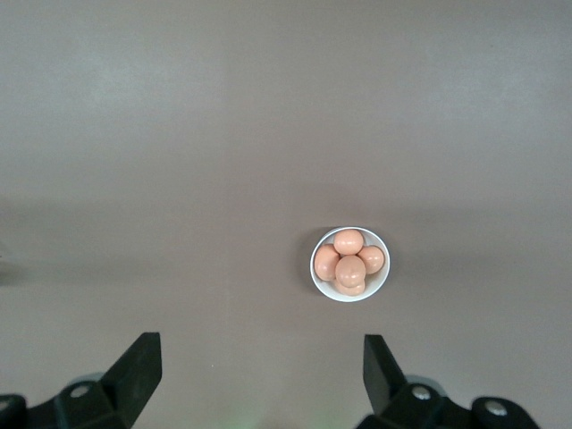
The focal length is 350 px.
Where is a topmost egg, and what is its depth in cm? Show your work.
Location: (349, 240)
Endpoints: (333, 242), (363, 242)
Span in the image = 363 − 333 = 30 px
Physical span ≈ 4.3 cm
Depth = focal length × physical span / span in the image = 350 × 4.3 / 30 = 50.2 cm
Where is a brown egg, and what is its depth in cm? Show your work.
Location: (372, 255)
Endpoints: (366, 246), (378, 270)
Span in the image = √((378 − 366)² + (270 − 246)²) = 27 px
Physical span ≈ 3.9 cm
Depth = focal length × physical span / span in the image = 350 × 3.9 / 27 = 50.6 cm
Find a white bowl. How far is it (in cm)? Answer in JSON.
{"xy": [374, 281], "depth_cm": 52.6}
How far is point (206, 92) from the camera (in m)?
0.50
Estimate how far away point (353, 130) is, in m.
0.51
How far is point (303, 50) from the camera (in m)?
0.49
